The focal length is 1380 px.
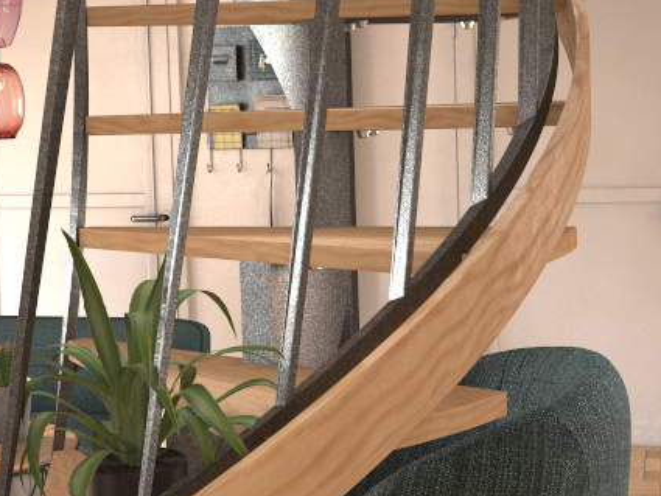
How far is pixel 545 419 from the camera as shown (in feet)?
9.67

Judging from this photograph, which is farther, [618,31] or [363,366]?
[618,31]

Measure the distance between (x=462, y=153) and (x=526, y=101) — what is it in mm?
3723

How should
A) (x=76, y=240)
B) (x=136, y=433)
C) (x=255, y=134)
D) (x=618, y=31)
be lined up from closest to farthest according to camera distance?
(x=136, y=433)
(x=76, y=240)
(x=618, y=31)
(x=255, y=134)

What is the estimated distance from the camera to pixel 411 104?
213 cm

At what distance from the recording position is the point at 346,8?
285cm

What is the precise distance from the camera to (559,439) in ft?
9.63

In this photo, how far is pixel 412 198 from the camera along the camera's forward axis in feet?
6.91

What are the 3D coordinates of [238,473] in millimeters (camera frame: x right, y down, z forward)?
(-126, 308, 1902)

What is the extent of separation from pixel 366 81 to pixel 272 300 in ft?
12.7

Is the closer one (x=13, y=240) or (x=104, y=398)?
(x=104, y=398)

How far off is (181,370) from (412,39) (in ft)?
2.20

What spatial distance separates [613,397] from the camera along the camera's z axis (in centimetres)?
309

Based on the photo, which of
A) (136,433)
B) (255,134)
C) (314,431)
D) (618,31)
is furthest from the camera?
(255,134)

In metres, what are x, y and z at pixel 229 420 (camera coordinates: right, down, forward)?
(-0.15, 0.25, 2.04)

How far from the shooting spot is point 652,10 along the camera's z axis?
5.90 metres

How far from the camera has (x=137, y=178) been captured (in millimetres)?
6564

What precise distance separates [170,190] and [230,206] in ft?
0.99

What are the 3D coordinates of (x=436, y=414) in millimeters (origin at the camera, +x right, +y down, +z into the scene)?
(161, 252, 2118)

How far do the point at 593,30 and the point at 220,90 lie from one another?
1.73 meters

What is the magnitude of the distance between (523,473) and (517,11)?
0.96m

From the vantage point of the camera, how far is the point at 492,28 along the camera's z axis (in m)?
2.27

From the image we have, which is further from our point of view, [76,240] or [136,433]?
[76,240]
